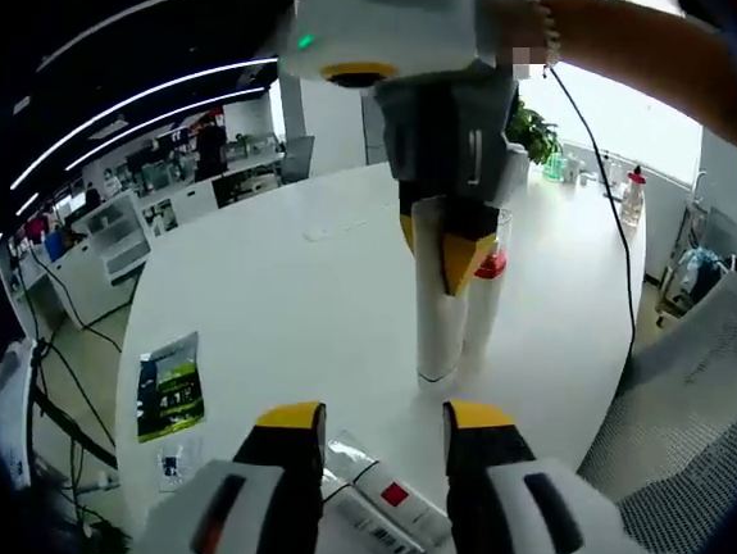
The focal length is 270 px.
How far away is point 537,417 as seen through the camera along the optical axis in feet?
0.650

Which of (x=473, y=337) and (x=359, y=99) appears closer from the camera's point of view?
(x=473, y=337)

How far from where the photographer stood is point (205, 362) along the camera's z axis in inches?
11.81

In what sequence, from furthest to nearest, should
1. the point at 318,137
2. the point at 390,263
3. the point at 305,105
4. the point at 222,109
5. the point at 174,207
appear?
the point at 222,109
the point at 318,137
the point at 305,105
the point at 174,207
the point at 390,263

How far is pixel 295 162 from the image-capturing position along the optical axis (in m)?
2.075

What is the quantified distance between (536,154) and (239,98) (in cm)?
544.1

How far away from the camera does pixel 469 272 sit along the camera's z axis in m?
0.146

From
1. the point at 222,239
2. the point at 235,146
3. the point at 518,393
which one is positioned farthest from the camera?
the point at 235,146

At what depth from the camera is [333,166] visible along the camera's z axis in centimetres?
292.3

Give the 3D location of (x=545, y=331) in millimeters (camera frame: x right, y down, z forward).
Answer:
(225, 69, 287)

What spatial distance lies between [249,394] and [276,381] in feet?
0.117

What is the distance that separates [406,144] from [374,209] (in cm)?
55.9

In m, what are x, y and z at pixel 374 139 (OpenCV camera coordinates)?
(0.071, -1.987, 3.548)

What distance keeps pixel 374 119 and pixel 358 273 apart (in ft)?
12.268

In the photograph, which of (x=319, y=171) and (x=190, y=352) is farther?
(x=319, y=171)

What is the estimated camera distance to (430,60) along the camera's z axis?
67mm

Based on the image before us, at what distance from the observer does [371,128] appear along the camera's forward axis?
137.53 inches

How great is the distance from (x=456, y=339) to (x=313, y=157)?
9.717 feet

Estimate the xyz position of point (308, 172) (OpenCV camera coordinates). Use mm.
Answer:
(-491, -838, 2030)

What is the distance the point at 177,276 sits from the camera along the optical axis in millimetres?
509

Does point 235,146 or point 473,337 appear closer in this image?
point 473,337

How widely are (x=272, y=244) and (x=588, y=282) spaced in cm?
64.0

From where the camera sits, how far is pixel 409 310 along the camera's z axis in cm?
35.4
